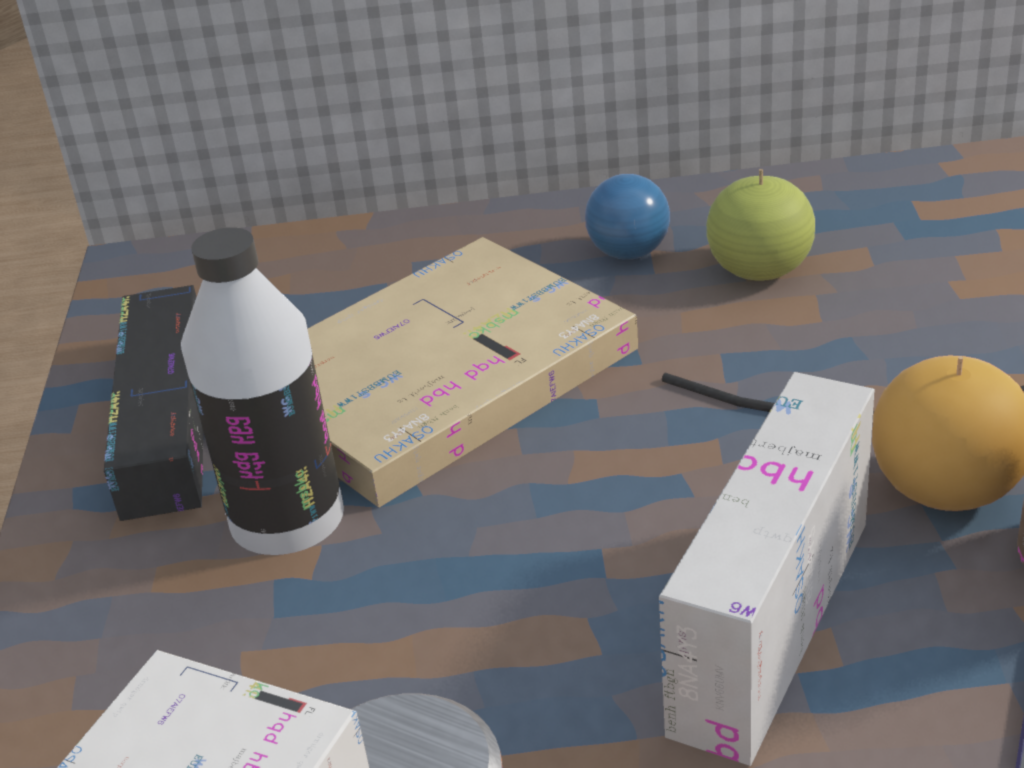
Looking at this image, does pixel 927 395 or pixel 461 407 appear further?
pixel 461 407

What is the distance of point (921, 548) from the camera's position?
0.752 meters

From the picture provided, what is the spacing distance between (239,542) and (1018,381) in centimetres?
45.0

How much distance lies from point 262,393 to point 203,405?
3.5cm

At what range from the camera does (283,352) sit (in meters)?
0.728

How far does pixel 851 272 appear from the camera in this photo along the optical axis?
964 mm

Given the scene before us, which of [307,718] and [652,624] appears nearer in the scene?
[307,718]

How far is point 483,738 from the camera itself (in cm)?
53.6

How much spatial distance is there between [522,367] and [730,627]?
0.962ft

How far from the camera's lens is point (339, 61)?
1061 millimetres

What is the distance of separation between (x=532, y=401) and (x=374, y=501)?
0.115 metres

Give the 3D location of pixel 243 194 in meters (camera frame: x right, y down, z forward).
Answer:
(-0.202, -0.142, 1.116)

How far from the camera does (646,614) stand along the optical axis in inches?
28.80

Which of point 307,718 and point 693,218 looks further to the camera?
point 693,218

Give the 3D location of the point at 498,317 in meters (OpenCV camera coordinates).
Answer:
(-0.008, -0.041, 0.911)

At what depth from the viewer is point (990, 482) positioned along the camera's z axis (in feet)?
2.406

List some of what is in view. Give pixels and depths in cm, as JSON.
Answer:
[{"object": "bottle", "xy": [259, 401], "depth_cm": 73.3}]

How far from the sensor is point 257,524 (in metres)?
0.780
